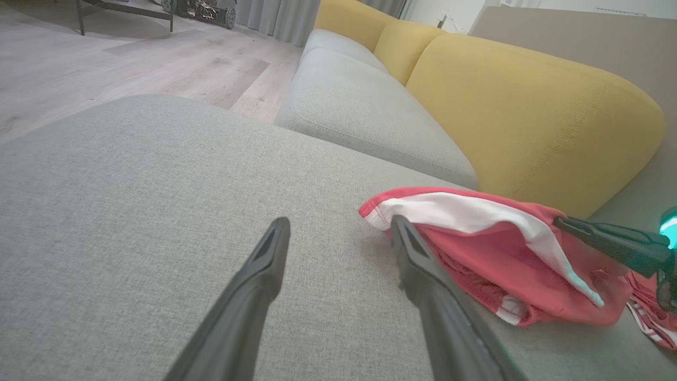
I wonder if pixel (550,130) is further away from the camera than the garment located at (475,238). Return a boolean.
True
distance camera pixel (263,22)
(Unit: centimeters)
Depth: 311.3 cm.
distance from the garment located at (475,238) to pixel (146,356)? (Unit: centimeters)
~25.2 cm
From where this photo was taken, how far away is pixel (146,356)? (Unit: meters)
0.137 m from the camera.
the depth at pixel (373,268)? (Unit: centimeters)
I'd estimate 23.4 cm.
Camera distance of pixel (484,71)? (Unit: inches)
Roughly 34.7 in.
